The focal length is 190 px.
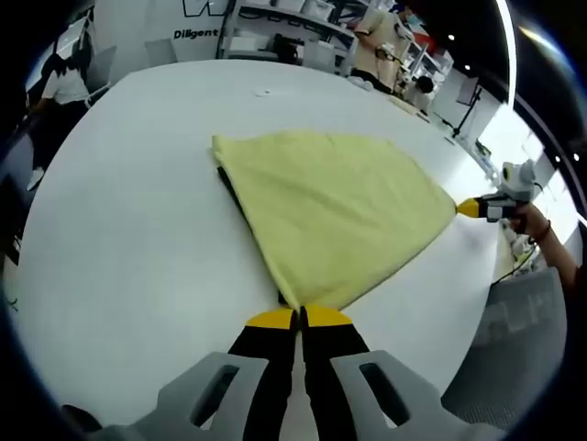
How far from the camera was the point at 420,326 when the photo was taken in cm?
13.9

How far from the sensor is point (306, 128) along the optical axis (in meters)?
0.294

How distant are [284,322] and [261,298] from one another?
41mm

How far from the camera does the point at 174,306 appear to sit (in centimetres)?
10.2

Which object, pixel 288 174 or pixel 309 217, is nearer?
pixel 309 217

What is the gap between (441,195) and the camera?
30.1 cm

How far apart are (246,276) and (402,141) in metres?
0.501

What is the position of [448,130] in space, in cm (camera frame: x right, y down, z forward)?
(145.1, -87.6, 131.4)

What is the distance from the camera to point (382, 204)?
217mm

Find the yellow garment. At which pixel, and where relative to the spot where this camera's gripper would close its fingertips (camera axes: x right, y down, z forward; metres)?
(335,207), offset (0.038, -0.063, 0.062)

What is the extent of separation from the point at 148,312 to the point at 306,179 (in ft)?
0.608

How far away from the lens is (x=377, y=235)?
0.182 meters

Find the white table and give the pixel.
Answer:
(128, 230)

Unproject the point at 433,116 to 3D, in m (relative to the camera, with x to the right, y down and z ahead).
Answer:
(1.417, -1.093, 1.456)

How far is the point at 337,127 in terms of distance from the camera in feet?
1.108

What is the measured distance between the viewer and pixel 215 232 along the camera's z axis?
14.4 centimetres

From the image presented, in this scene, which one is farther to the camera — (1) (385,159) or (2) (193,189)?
(1) (385,159)

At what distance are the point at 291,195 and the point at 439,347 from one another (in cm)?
22.3

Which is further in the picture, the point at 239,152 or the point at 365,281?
the point at 239,152
